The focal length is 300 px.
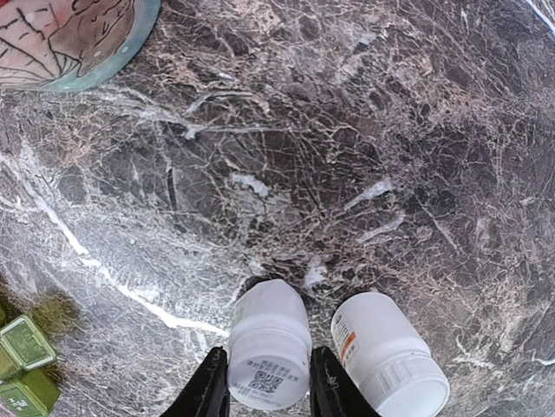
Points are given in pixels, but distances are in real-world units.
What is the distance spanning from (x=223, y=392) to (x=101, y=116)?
114 mm

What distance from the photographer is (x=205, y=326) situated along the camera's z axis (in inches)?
5.07

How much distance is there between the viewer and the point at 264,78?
0.11 meters

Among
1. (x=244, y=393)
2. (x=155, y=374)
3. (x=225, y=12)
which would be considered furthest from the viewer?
(x=155, y=374)

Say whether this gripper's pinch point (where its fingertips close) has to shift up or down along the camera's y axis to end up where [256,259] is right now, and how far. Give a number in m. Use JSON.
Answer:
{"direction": "up", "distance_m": 0.031}

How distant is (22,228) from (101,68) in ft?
0.31

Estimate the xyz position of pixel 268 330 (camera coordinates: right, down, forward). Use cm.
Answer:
(0.0, 3.7, 8.6)

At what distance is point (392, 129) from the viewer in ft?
0.37

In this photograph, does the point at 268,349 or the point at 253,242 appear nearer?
the point at 268,349

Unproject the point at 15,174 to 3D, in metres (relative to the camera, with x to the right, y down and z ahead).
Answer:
(-0.127, -0.017, 0.110)

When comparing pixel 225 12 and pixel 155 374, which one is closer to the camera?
pixel 225 12

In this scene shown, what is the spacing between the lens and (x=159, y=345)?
5.17 inches

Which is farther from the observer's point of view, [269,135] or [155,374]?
[155,374]

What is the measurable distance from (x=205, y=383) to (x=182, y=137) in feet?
0.28

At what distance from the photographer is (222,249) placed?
0.396ft

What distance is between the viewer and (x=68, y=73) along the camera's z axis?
0.08 m

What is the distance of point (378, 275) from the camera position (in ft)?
0.41

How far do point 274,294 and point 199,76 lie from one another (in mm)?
89

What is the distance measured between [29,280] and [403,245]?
7.59 inches

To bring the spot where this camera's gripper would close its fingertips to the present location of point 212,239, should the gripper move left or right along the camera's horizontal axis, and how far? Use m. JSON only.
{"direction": "left", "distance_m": 0.023}

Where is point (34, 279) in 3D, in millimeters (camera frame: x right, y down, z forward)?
(-127, 38, 123)

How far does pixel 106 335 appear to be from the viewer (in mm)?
130

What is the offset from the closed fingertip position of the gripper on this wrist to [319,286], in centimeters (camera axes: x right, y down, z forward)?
(2.1, -1.8, 3.2)

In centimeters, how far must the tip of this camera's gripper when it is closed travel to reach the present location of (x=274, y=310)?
1.8

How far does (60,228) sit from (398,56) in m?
0.17

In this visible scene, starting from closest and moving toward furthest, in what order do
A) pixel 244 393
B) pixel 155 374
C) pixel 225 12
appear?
pixel 244 393, pixel 225 12, pixel 155 374

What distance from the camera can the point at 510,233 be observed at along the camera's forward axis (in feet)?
0.41
